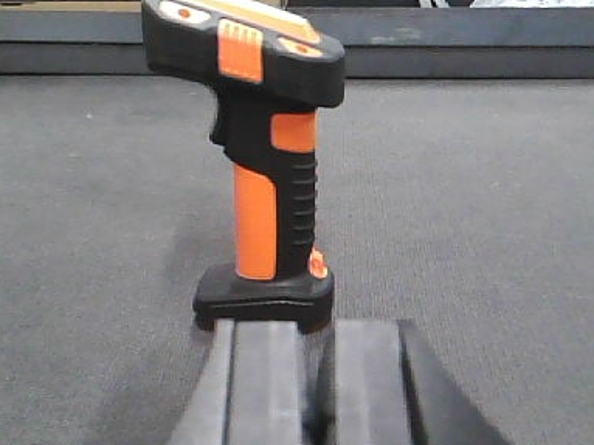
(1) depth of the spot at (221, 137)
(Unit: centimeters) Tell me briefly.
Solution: Around 39.2 cm.
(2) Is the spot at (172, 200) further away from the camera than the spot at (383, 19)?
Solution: No
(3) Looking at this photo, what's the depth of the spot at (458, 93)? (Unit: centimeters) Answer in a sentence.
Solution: I'd say 86.2 cm.
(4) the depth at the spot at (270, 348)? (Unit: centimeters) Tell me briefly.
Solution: 10.3 cm from the camera.
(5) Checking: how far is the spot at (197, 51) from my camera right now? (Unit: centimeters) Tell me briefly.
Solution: Maybe 35.0 cm.
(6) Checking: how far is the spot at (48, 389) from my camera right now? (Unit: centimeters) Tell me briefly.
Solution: Estimated at 38.0 cm.
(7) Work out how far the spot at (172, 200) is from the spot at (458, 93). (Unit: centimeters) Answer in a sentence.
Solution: It comes to 41.1 cm.
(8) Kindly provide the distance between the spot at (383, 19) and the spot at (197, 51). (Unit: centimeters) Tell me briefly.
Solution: Best guess: 61.1 cm.
